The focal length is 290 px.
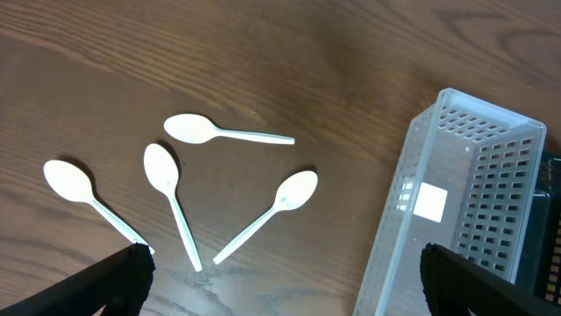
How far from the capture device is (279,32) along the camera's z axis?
40.9cm

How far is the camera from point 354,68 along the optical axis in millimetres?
408

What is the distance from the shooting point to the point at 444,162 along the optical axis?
39.4 centimetres

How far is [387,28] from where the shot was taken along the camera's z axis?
1.380ft

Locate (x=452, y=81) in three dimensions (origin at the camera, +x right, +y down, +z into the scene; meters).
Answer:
(0.252, -0.112, 0.416)

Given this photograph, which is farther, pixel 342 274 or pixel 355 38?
pixel 355 38

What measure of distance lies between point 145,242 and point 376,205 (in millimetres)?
301

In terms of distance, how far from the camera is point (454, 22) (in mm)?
429

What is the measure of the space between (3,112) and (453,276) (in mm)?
507

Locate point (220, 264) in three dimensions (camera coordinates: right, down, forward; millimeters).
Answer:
(-76, 134, 360)

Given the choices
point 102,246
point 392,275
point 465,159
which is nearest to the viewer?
point 392,275

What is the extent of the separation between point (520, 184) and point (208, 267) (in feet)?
1.240

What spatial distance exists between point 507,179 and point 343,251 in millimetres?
213

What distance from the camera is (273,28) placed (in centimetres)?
40.9

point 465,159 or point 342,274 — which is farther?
point 465,159

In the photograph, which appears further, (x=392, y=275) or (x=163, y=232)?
(x=163, y=232)

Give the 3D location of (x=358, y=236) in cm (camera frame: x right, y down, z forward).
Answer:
(10.3, 10.3, 37.6)

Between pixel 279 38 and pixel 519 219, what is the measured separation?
0.365 m

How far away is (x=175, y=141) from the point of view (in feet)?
1.239

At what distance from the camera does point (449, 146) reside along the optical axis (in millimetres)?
396

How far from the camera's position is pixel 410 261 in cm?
37.3

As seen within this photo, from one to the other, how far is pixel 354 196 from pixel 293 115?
5.39 inches

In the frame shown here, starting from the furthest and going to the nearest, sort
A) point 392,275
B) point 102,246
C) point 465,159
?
point 465,159 > point 102,246 > point 392,275
